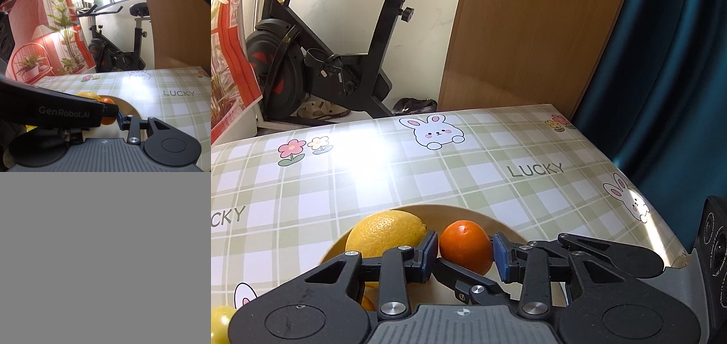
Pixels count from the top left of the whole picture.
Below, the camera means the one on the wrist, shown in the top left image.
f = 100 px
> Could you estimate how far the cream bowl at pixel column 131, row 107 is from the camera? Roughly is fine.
17 centimeters
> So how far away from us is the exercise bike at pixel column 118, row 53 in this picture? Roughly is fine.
77 centimeters
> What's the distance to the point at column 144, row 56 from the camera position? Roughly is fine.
105 centimeters
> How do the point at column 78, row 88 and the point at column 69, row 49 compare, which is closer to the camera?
the point at column 78, row 88
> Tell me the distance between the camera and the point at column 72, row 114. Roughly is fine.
7 centimeters
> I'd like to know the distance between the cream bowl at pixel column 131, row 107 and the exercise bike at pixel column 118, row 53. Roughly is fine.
69 centimeters
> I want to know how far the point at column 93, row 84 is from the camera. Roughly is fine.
33 centimeters
